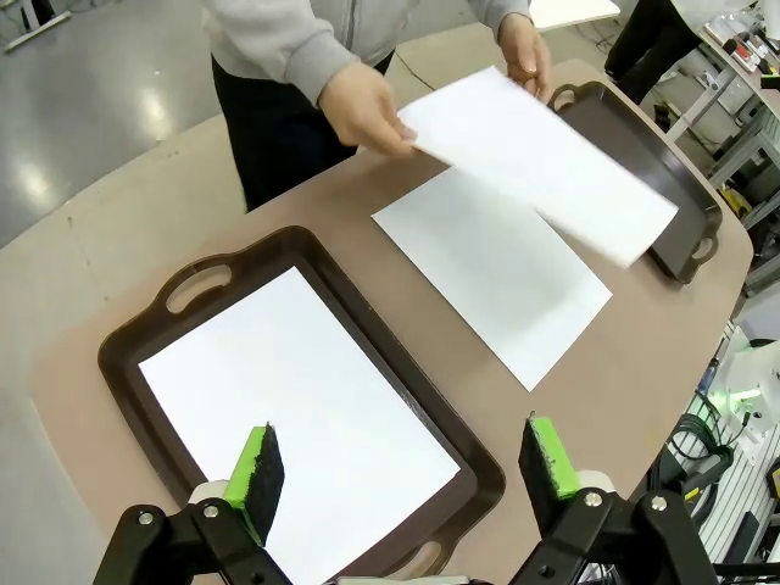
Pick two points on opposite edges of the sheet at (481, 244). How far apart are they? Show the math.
True size: about 29.3 cm
Edges: (426, 183), (570, 343)
Apparent size = sqrt((570 - 426)^2 + (343 - 183)^2) = 215 px
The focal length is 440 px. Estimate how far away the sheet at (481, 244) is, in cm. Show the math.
Distance from the camera = focal length * true size / apparent size = 440 * 29.3 / 215 = 60.0 cm
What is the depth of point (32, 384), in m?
0.391
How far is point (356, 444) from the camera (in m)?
0.441
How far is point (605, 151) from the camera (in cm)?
70.8
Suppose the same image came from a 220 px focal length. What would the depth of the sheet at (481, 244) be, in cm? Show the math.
Distance from the camera = focal length * true size / apparent size = 220 * 29.3 / 215 = 30.0 cm
